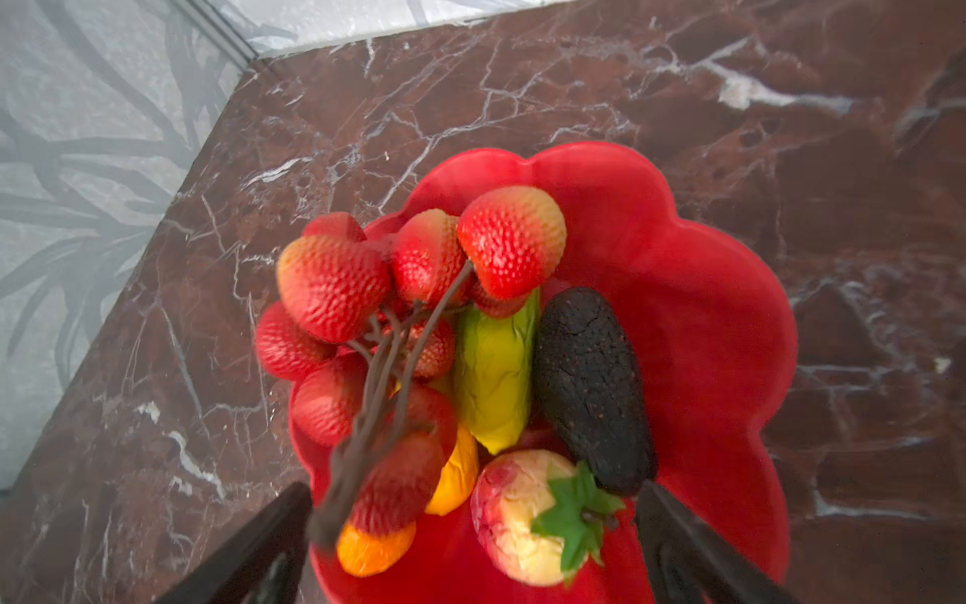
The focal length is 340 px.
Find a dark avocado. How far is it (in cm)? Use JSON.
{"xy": [588, 386], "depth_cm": 15.1}
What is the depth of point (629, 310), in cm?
19.1
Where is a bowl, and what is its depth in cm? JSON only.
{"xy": [699, 300], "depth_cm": 15.6}
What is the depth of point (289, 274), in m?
0.12
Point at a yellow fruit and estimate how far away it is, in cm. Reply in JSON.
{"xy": [461, 470], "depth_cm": 18.0}
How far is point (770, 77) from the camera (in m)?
0.21
